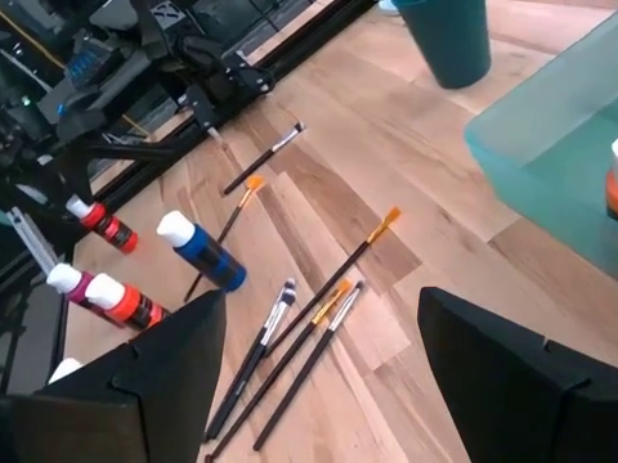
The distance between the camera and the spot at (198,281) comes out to 46 cm.
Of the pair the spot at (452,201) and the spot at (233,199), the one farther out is the spot at (233,199).
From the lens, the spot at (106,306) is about 37 cm away.
